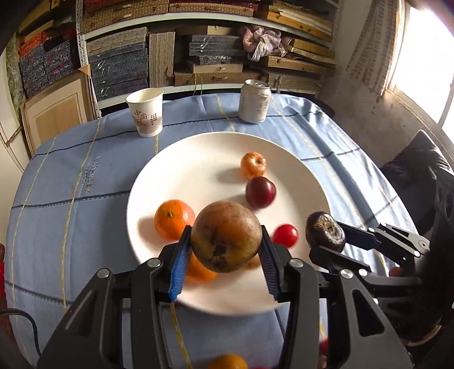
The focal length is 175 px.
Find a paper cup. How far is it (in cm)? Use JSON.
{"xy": [145, 111], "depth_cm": 26.9}
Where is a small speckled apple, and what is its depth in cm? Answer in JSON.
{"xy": [253, 164], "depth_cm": 23.8}
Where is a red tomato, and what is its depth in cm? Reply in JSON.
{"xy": [286, 235], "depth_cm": 17.7}
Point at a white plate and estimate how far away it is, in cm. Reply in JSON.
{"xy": [198, 170], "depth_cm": 25.7}
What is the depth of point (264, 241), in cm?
10.0
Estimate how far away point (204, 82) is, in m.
1.028
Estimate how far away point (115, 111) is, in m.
0.977
